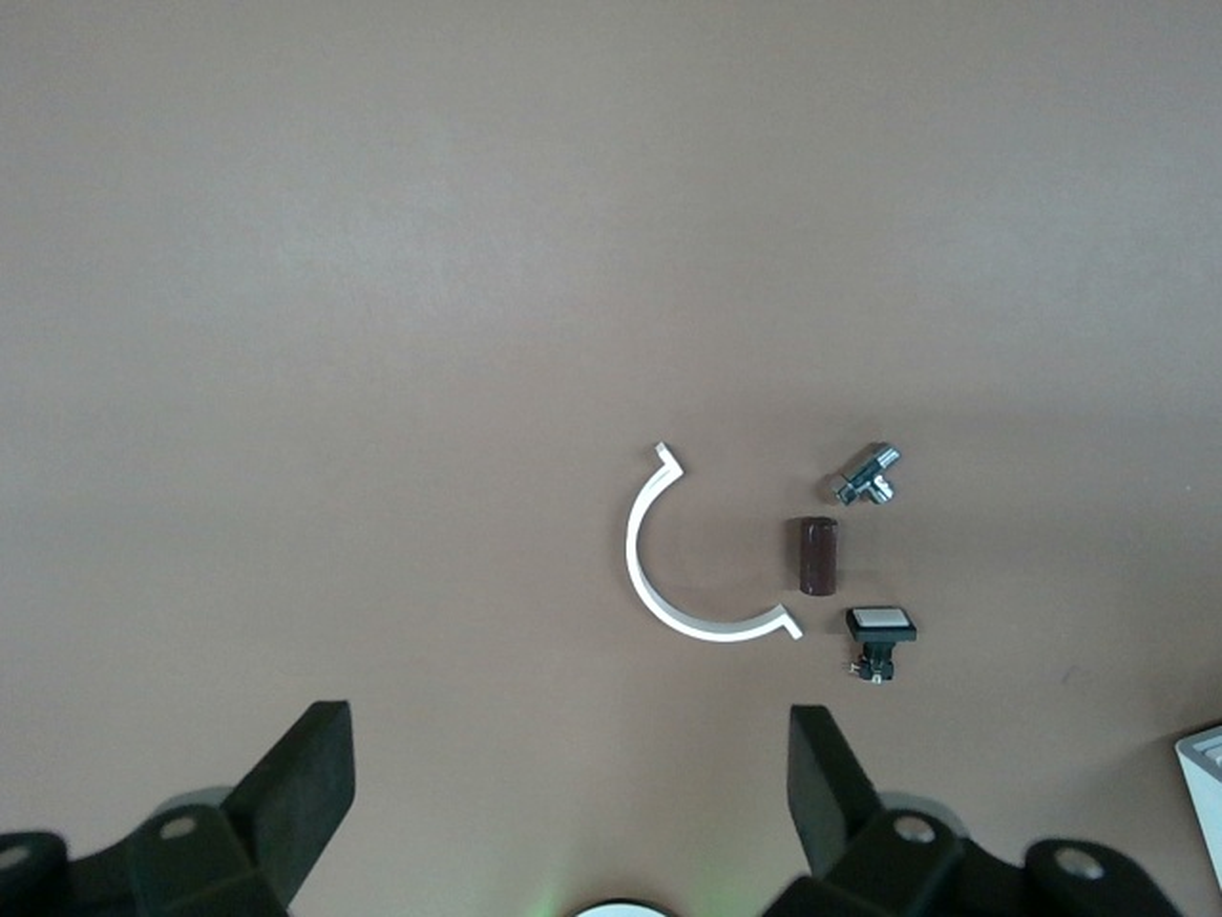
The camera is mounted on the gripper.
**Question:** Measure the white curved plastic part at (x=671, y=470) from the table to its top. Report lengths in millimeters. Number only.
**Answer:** 23

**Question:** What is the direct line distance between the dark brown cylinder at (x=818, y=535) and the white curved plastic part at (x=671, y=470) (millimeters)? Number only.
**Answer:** 131

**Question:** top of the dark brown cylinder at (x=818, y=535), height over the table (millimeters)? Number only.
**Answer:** 25

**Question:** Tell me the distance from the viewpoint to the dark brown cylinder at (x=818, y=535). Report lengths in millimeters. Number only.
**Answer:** 602

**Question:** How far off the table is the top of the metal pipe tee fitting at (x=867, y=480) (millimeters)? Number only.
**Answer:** 19

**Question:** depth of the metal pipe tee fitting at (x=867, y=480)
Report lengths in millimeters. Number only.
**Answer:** 595

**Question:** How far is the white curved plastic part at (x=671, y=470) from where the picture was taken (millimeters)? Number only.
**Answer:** 600

